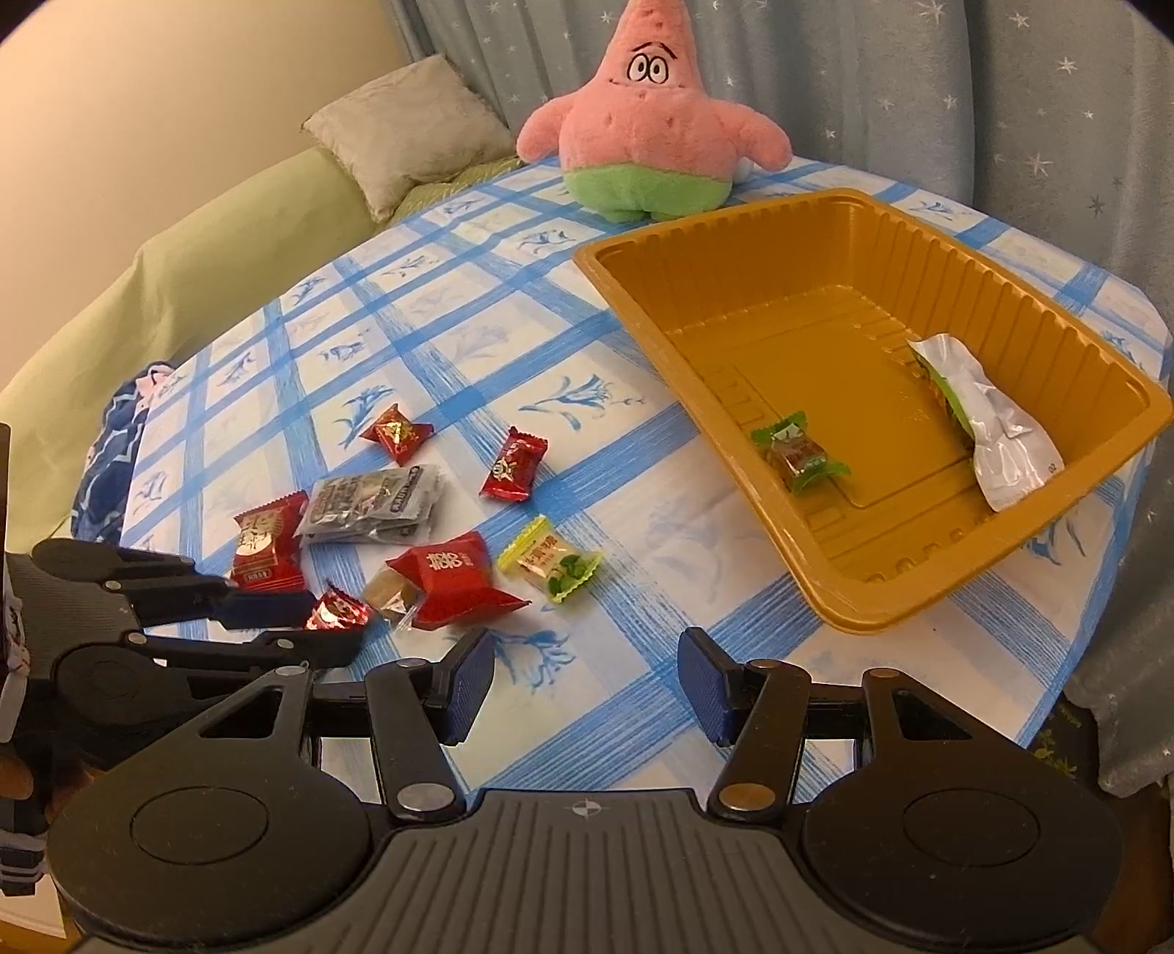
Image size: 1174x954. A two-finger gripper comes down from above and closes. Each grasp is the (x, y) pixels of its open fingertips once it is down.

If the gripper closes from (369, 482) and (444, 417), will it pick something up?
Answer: No

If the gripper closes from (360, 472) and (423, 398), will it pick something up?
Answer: Yes

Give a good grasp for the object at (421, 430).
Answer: [[369, 462], [420, 412]]

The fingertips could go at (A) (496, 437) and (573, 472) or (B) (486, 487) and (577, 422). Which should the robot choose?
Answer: A

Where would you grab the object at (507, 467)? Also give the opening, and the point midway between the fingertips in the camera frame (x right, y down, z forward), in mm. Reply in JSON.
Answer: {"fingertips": [[494, 437], [575, 473]], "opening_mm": 62, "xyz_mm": [-28, -29, 295]}

